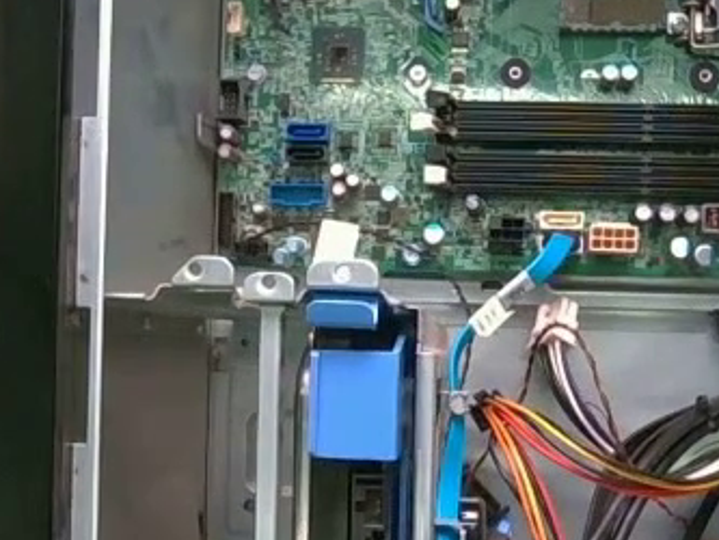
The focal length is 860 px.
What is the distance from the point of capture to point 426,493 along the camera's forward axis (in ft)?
0.690

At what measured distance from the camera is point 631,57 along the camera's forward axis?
34.2cm

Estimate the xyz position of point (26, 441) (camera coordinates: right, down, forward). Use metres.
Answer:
(-0.076, 0.039, 0.198)

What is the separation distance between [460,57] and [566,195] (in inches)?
2.78

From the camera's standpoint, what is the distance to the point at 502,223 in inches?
13.05

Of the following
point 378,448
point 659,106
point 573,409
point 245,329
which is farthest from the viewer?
point 245,329

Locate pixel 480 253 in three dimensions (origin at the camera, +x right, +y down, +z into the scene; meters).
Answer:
(0.049, -0.006, 0.343)

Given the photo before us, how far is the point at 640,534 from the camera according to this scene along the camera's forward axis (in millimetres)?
335

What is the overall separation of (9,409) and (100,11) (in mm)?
95

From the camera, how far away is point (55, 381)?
0.653 ft

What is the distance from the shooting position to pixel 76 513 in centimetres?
20.1

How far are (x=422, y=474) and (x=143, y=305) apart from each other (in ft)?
0.282

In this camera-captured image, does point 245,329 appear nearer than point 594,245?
No

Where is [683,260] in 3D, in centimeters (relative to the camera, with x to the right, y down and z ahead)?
(12.8, -0.4, 33.1)

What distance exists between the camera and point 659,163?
331 mm

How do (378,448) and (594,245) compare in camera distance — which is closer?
(378,448)

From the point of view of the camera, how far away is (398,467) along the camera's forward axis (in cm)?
20.8

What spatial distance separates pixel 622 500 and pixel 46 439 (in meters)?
0.189

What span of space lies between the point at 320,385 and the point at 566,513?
6.60 inches

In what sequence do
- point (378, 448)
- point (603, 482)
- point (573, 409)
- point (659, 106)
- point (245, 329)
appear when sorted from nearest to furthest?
point (378, 448) → point (603, 482) → point (573, 409) → point (659, 106) → point (245, 329)

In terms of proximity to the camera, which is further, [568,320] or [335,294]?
[568,320]

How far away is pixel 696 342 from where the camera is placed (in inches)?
13.27

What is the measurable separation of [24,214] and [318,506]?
97mm
